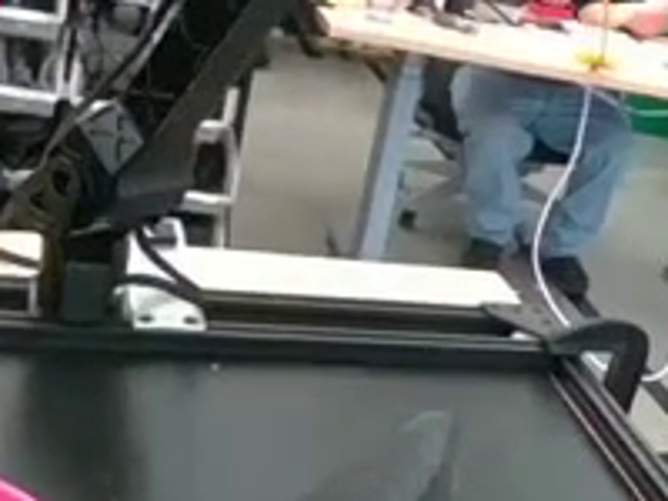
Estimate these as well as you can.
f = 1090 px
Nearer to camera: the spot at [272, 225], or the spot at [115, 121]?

spot at [115, 121]

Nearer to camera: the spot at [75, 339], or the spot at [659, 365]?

spot at [75, 339]

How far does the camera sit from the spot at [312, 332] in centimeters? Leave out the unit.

81.2

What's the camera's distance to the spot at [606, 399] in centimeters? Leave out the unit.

79.2

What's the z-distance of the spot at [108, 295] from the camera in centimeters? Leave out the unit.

76.2

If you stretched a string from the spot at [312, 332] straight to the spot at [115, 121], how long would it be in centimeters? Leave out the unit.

21.8

